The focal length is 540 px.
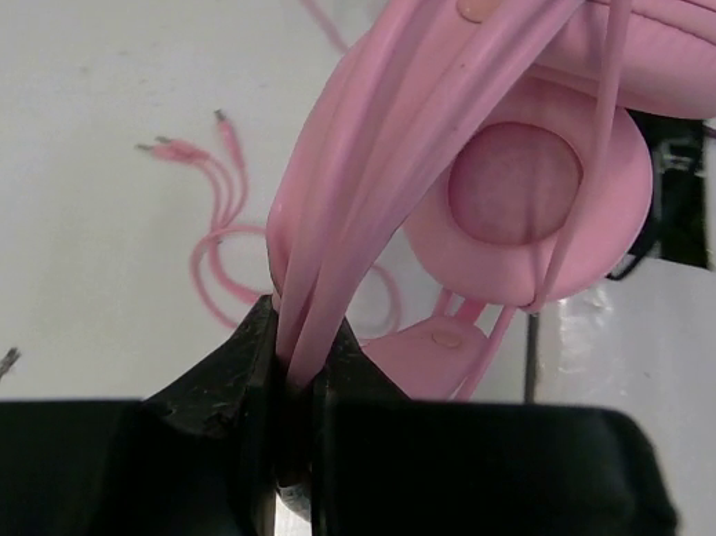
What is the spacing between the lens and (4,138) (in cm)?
44.2

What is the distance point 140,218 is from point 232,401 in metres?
0.387

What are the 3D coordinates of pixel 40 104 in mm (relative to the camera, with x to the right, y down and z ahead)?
(-278, -144, 452)

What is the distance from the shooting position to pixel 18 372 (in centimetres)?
38.9

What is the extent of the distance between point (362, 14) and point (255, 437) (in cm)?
49.4

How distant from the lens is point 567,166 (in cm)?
20.6

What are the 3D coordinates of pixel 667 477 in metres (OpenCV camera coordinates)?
(0.212, 0.144, 0.386)

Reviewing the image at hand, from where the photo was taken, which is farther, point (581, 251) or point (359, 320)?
point (359, 320)

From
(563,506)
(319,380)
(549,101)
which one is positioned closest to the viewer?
(563,506)

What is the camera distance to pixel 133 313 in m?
0.405

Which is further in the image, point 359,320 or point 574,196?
point 359,320

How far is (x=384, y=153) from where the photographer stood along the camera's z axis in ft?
0.336

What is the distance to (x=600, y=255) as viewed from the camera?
0.211 m

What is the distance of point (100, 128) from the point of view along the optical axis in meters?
0.448

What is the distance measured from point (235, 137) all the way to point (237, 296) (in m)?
0.139

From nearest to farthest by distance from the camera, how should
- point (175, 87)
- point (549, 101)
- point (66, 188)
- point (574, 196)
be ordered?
point (549, 101) → point (574, 196) → point (66, 188) → point (175, 87)

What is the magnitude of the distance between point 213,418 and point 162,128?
43.2 centimetres

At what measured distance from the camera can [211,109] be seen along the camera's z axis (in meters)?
0.457

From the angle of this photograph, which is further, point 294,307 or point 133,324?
point 133,324

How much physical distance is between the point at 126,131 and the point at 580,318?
1.300 feet

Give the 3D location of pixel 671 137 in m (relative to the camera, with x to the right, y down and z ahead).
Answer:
(0.264, -0.111, 0.467)

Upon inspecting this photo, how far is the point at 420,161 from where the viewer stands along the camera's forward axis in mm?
99

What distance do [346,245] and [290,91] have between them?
39.9 centimetres
